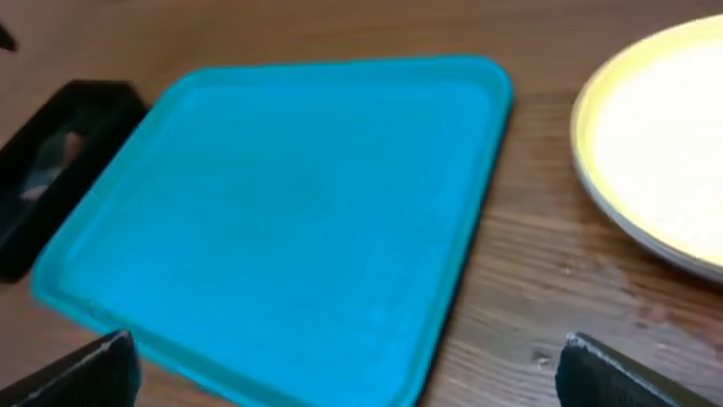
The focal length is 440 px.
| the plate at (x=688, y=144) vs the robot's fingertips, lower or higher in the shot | Higher |
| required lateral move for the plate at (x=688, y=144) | Right |
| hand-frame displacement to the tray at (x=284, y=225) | Left by 5.1 cm; down by 9.8 cm; forward by 23.8 cm |
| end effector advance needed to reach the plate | 17.7 cm |
